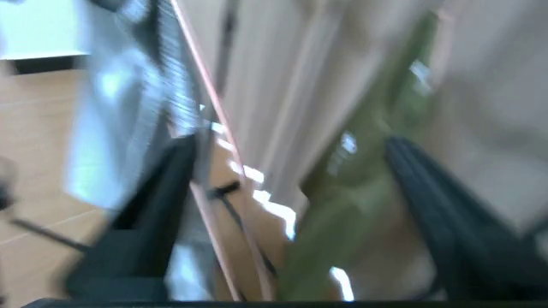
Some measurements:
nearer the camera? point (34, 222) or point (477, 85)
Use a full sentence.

Of point (34, 222) and point (477, 85), the one in front from the camera's view is point (477, 85).

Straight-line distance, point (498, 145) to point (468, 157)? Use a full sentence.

The straight-line distance between point (498, 145) and point (468, 157) is 0.056 m.

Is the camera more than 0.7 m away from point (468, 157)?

no

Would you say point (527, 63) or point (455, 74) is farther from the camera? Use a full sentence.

In this photo, of point (527, 63) and point (455, 74), the more distant one is point (455, 74).

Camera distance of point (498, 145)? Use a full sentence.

The range from the camera to point (498, 145) is 0.492 m.

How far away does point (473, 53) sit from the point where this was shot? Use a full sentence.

The photo places point (473, 53) at a depth of 0.462 m.

